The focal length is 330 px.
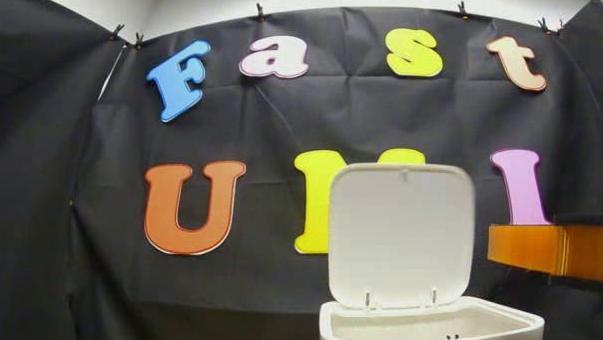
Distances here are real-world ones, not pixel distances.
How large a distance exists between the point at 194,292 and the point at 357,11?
114.2 cm

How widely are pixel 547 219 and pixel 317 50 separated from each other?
2.853 feet

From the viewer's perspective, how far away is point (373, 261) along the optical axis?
0.355 m

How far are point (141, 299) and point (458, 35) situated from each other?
1.380m

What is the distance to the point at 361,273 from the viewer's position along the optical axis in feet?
1.159

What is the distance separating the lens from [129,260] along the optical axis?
75.1cm

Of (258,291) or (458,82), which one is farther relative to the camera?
(458,82)

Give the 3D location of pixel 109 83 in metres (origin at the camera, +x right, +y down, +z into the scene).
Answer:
(-0.676, -0.395, 0.969)

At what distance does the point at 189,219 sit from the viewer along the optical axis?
79.4 centimetres

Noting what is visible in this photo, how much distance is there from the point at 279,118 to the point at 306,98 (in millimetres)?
104

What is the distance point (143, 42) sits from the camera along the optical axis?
1064 mm

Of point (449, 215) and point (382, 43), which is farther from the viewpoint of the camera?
point (382, 43)

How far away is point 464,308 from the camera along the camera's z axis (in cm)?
29.7

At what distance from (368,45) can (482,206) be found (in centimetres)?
64.9

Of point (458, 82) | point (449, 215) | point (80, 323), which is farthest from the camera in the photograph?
point (458, 82)

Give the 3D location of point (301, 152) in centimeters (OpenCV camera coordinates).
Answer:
(-0.1, -5.3, 83.1)

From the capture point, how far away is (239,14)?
1.111 meters

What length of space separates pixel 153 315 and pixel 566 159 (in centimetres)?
125.8

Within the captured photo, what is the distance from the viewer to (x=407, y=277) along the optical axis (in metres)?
0.348

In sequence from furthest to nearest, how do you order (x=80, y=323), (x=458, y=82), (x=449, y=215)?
(x=458, y=82), (x=80, y=323), (x=449, y=215)

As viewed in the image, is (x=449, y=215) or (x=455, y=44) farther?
(x=455, y=44)

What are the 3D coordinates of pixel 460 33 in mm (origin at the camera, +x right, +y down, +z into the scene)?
(550, -589, 947)

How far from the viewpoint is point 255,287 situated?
71.0cm
